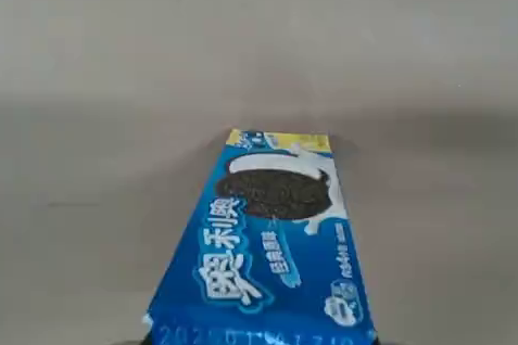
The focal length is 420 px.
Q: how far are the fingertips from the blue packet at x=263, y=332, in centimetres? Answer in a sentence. From the fingertips, the distance to the blue packet at x=263, y=332 comes to 6.1 cm.
